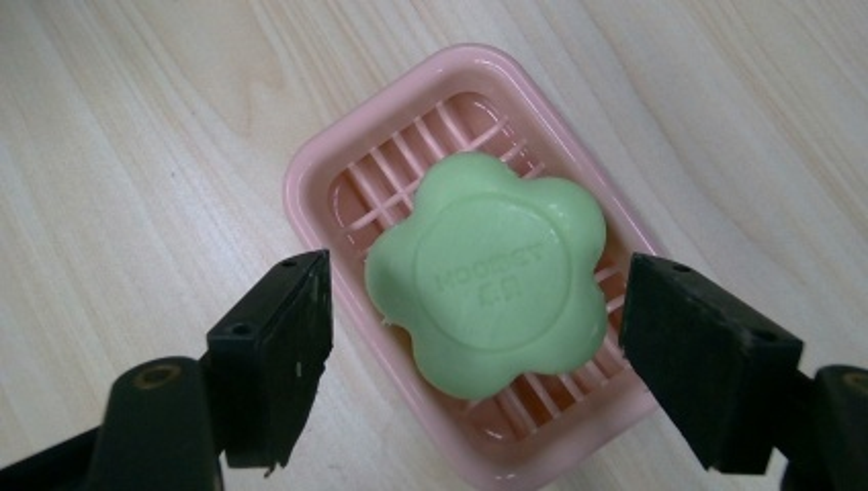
The distance of the pink soap dish at (x=465, y=105) from the green soap at (x=480, y=266) is about 6.0 centimetres.
The green soap at (x=480, y=266) is approximately 5.7 centimetres in width.
Between the green soap at (x=480, y=266) and the pink soap dish at (x=465, y=105), the one that lies farther from the camera is the pink soap dish.
